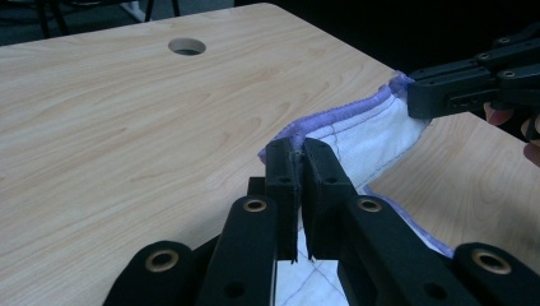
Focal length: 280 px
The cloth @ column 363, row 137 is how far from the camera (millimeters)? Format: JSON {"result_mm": 130}
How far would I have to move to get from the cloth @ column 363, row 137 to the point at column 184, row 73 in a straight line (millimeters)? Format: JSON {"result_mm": 266}
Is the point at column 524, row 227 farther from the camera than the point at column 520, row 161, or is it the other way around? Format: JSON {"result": "point at column 520, row 161"}
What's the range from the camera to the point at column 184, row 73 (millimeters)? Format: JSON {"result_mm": 333}
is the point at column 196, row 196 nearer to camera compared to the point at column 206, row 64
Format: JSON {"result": true}
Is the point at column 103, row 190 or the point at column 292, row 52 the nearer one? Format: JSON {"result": "point at column 103, row 190"}
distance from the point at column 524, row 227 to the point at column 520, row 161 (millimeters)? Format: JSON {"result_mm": 115}
